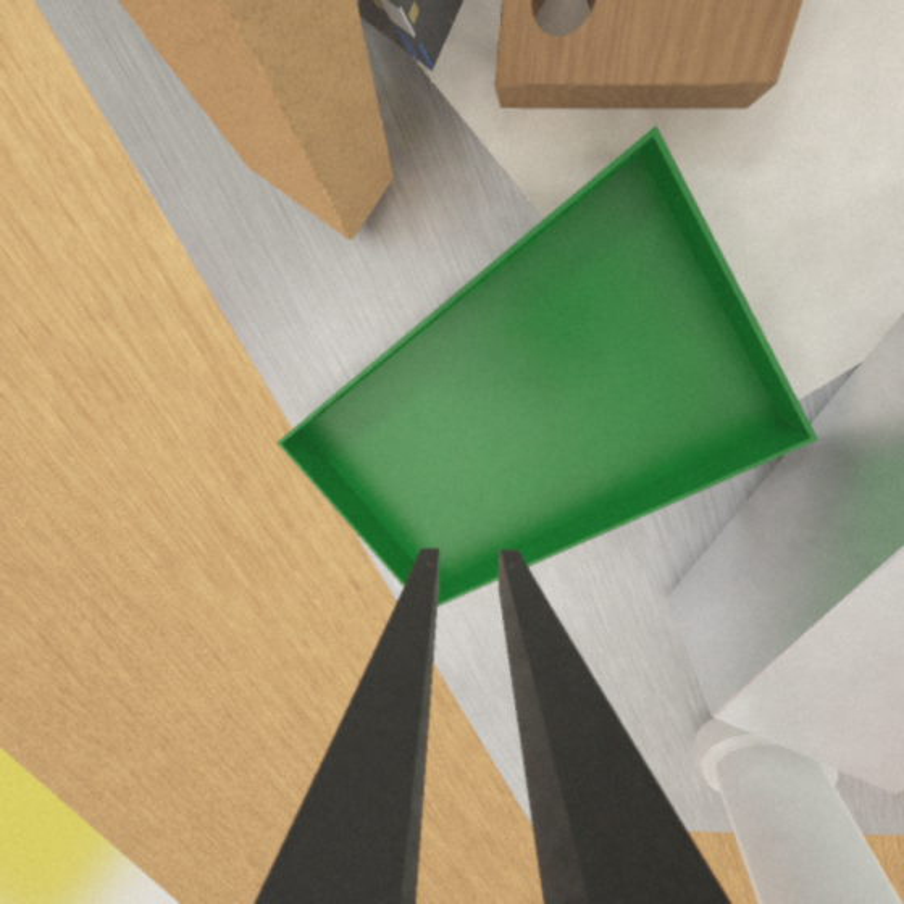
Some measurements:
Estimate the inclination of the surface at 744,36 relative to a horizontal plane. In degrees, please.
0
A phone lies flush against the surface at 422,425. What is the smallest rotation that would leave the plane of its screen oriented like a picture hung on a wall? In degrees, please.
90
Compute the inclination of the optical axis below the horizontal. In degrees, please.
64
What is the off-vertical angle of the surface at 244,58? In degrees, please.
23
